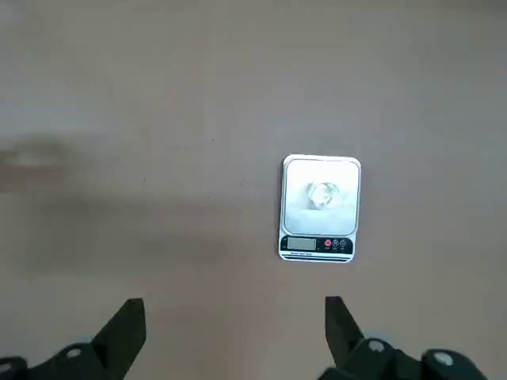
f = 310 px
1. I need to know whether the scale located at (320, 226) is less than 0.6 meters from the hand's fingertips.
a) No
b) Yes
b) Yes
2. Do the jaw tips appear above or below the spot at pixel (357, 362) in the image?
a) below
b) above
b) above
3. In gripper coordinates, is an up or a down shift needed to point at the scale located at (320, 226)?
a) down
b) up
a) down
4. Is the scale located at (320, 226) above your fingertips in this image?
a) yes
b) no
a) yes
